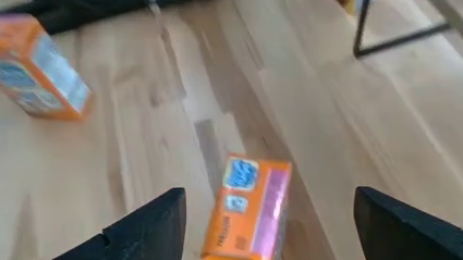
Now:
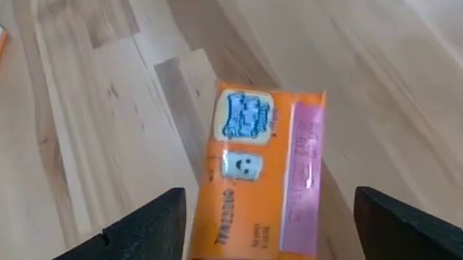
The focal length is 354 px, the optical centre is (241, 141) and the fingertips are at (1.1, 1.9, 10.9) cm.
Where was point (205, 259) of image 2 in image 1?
[211, 253]
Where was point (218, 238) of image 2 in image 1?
[218, 243]
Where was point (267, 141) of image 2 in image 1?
[251, 190]
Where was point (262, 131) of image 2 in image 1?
[249, 183]
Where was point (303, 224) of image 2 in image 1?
[266, 239]
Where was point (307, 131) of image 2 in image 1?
[276, 186]
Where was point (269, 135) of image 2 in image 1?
[253, 186]
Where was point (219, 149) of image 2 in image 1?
[224, 192]
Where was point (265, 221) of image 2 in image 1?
[244, 235]
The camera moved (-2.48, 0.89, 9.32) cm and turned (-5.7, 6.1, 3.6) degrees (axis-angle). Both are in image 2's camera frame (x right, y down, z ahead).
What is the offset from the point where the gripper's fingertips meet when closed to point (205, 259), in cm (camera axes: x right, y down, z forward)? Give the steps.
Match in image 1: (211, 253)
Lens distortion: small
Without the rotation = (211, 253) rotated by (5.7, -6.1, -3.6) degrees = (180, 219)
Shift in y = 219 - 259 = -40 px
Pixels from centre = 219 - 141 = 78 px
Depth = (focal length * move down - pixels from centre * move ahead) / shift = (354 * 0.89 - 78 * 9.32) / (-40) = (315.06 - 726.96) / (-40) = -411.9 / (-40) = 10.3 cm
Right of the camera = (x - centre x) * depth / focal length = (205 - 241) * 10.3 / 354 = -1.0 cm
Down from the camera = (y - centre y) * depth / focal length = (259 - 141) * 10.3 / 354 = 3.4 cm
Offset = (right, down, depth) - fingertips = (-1.0, 3.4, 10.3) - (1.1, 1.9, 10.9) = (-2.1, 1.5, -0.6) cm
Between the fingers? maybe
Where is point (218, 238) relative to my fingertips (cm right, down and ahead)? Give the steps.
Match in image 1: (218, 243)
Lens distortion: small
Without the rotation = (218, 243) rotated by (5.7, -6.1, -3.6) degrees = (186, 209)
Shift in x = 186 - 218 = -32 px
Pixels from centre = 186 - 241 = -55 px
Depth = (focal length * move right - pixels from centre * move ahead) / shift = (354 * (-2.48) - (-55) * 9.32) / (-32) = (-877.92 - (-512.6)) / (-32) = -365.32 / (-32) = 11.4 cm
Right of the camera = (x - centre x) * depth / focal length = (218 - 241) * 11.4 / 354 = -0.7 cm
Down from the camera = (y - centre y) * depth / focal length = (238 - 141) * 11.4 / 354 = 3.1 cm
Offset = (right, down, depth) - fingertips = (-0.7, 3.1, 11.4) - (1.1, 1.9, 10.9) = (-1.8, 1.2, 0.5) cm
Between the fingers? maybe
